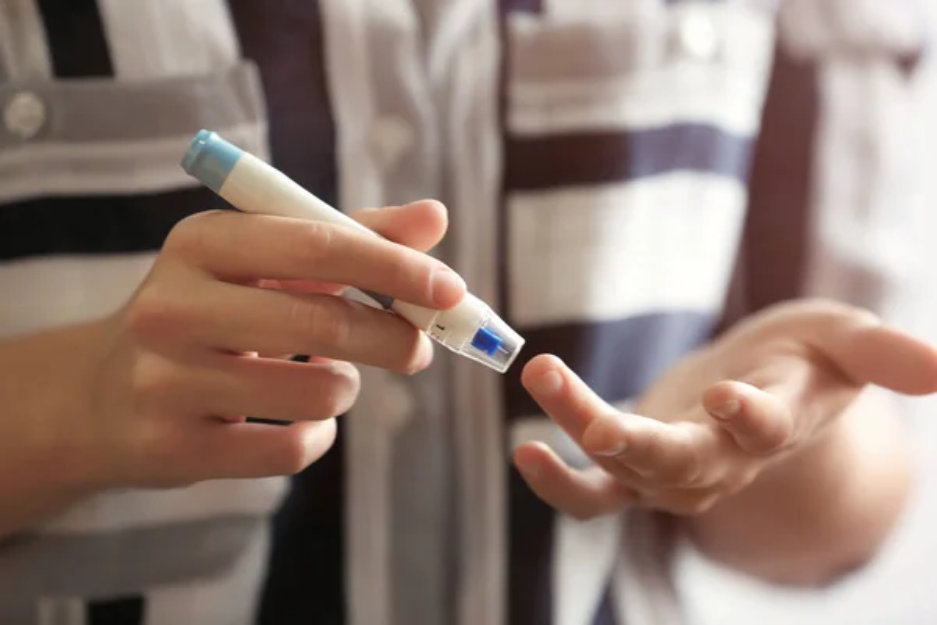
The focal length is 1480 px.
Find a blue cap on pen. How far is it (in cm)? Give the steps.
Position in the image: (211, 160)
Edges: (202, 130), (219, 191)
Apparent size = sqrt((219 - 202)**2 + (191 - 130)**2) = 63 px
Physical size ~ 1.6 cm
Distance = focal length * physical size / apparent size = 1480 * 1.6 / 63 = 37.6 cm
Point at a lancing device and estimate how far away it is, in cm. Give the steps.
Position in the image: (299, 202)
Edges: (192, 142), (514, 358)
Apparent size = sqrt((514 - 192)**2 + (358 - 142)**2) = 388 px
Physical size ~ 10.0 cm
Distance = focal length * physical size / apparent size = 1480 * 10.0 / 388 = 38.1 cm
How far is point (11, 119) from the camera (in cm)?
47.3
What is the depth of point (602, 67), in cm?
52.8
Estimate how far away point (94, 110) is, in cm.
47.8
